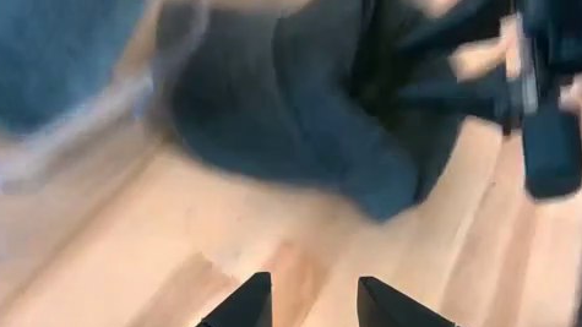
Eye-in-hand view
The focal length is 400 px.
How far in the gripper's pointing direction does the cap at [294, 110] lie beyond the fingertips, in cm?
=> around 17.1 centimeters
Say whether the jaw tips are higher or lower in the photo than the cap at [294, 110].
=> lower
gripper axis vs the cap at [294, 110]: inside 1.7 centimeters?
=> no
